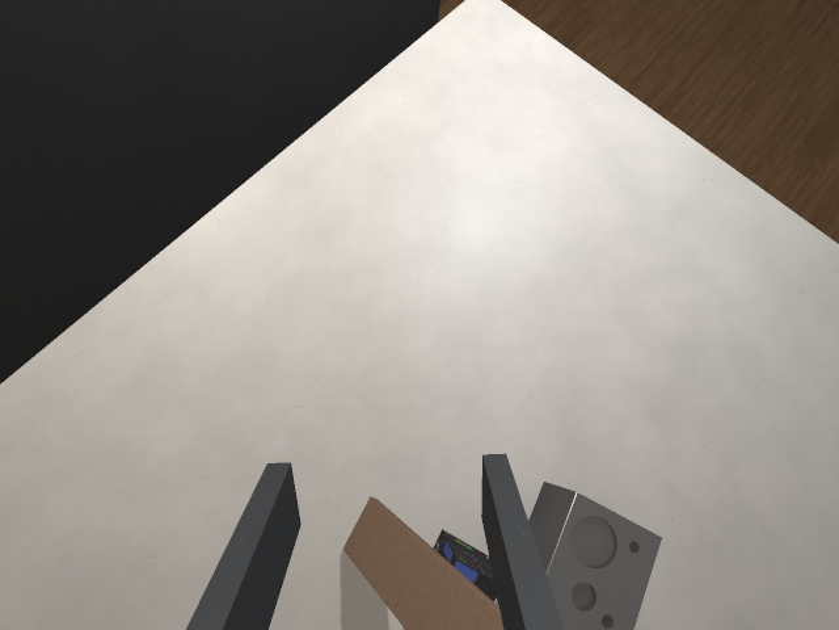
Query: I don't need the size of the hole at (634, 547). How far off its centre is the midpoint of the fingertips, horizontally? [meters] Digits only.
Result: 0.178
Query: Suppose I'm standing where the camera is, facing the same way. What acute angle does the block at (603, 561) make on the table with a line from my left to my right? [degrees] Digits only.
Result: 63
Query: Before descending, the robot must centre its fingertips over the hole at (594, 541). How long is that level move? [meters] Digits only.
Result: 0.151
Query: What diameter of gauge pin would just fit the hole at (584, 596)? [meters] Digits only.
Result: 0.017
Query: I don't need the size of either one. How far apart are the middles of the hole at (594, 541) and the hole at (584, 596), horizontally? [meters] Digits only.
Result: 0.034
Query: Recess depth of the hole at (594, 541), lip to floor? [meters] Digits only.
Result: 0.005
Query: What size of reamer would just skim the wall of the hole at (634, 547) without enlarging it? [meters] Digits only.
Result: 0.007
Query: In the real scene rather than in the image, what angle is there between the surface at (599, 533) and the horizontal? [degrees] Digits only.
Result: 0
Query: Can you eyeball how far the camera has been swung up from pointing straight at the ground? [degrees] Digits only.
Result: 16
